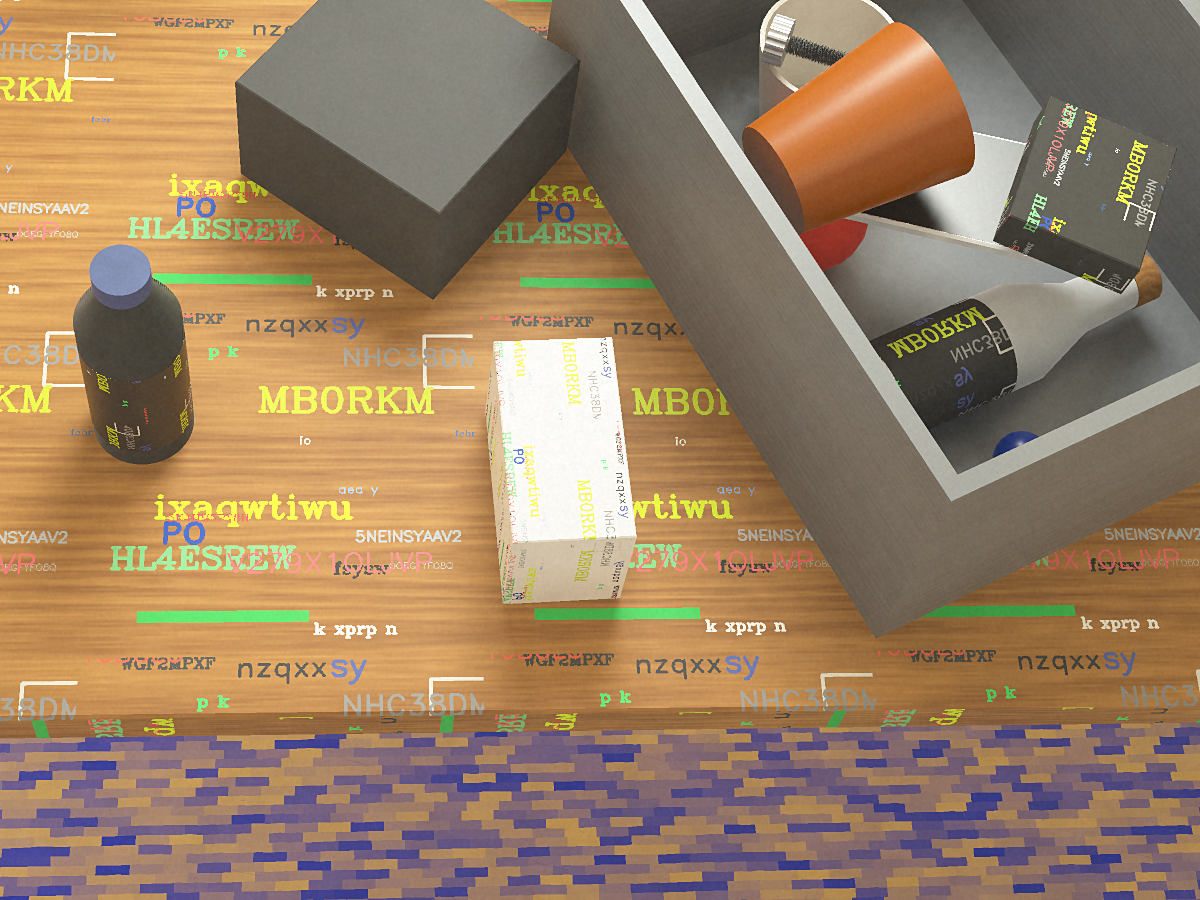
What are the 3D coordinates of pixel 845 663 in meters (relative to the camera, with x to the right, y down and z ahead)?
(0.134, 0.117, 1.213)

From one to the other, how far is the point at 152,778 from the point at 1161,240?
3.583 ft

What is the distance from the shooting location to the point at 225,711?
3.814 feet

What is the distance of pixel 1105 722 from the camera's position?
124.1 centimetres

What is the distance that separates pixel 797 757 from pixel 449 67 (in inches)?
39.79

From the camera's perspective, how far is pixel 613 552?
1.162m

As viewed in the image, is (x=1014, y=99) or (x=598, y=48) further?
(x=1014, y=99)

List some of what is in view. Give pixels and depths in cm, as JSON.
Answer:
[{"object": "box", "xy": [559, 470], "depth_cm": 116.1}]

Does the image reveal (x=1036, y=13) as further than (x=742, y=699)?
Yes

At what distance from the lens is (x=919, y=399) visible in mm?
1233

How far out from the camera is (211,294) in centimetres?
128.0

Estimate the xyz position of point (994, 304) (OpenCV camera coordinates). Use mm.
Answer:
(224, -83, 1260)

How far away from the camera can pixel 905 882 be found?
204.5 centimetres

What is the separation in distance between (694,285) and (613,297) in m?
0.067

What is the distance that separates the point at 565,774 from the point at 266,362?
2.903 feet

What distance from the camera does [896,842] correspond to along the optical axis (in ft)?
6.766

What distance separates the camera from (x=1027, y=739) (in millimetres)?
2125
